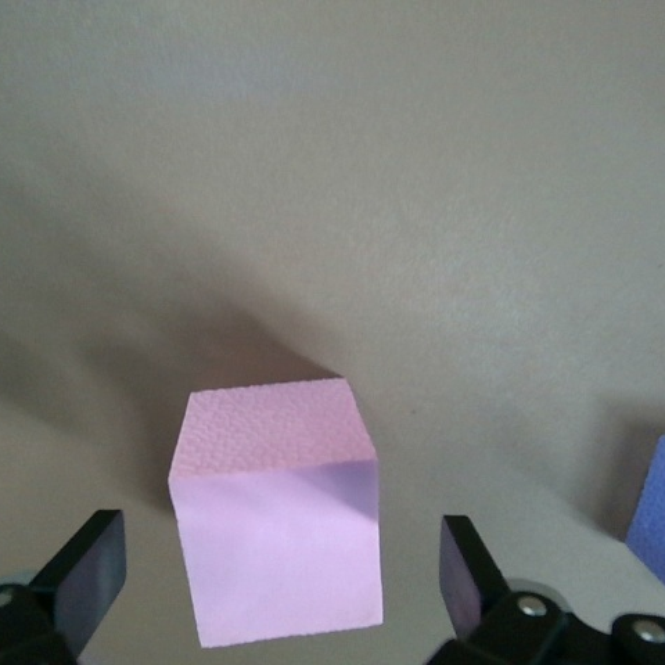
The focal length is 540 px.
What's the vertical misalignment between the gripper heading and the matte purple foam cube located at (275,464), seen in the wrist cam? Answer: Looks like 1.2 in up.
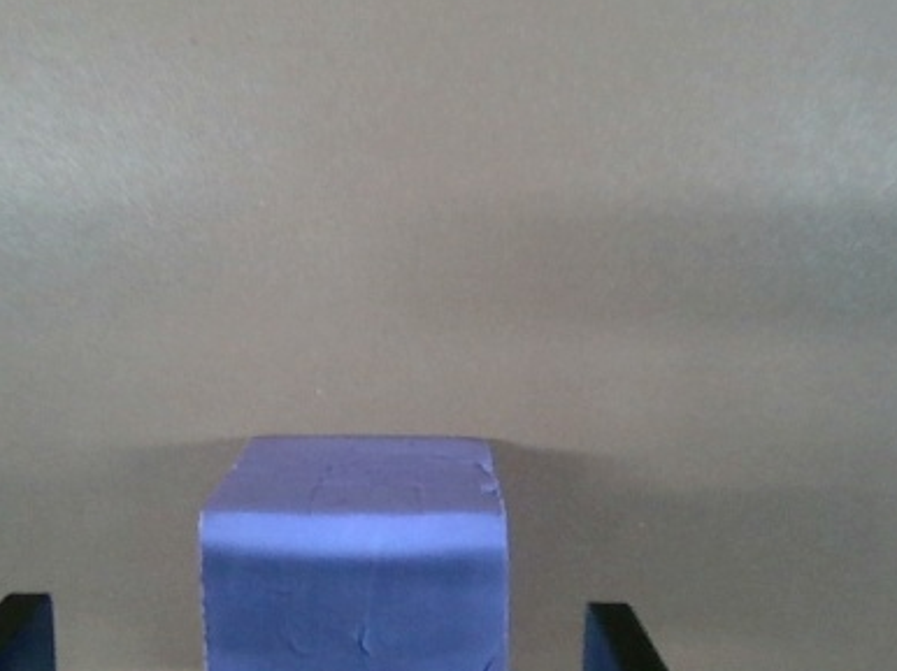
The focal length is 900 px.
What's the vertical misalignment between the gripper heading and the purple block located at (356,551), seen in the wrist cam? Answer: Looks like 0.6 in up.
